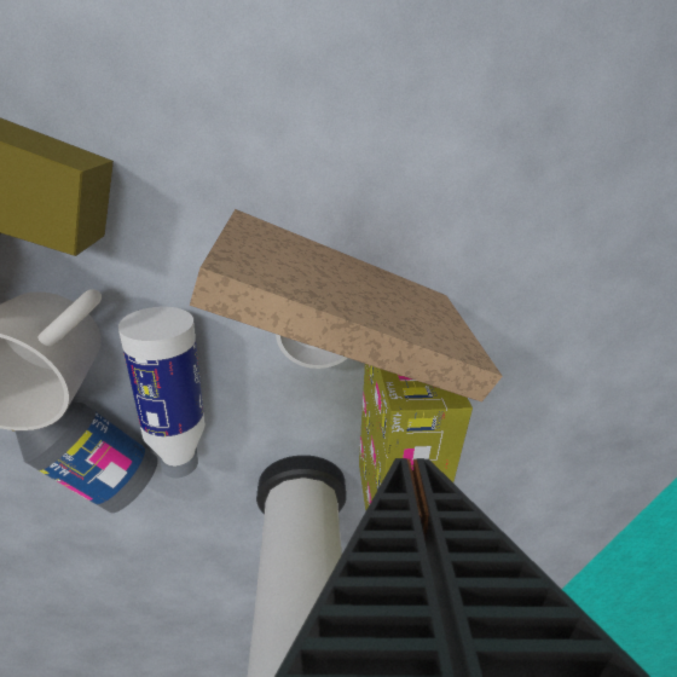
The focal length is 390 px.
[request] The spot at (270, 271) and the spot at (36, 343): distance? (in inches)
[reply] about 6 inches
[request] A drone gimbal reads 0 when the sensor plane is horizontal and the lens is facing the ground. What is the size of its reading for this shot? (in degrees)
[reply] about 32 deg
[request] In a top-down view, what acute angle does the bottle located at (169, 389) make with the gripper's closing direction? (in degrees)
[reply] about 84 deg
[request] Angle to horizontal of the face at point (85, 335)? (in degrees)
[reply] about 83 deg
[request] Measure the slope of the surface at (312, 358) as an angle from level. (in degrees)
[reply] about 79 deg
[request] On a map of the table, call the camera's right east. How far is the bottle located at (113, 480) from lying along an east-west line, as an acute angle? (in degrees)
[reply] about 57 deg
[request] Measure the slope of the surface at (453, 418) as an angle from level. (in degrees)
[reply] about 0 deg
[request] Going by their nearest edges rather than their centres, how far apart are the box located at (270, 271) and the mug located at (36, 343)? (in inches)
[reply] about 3 inches
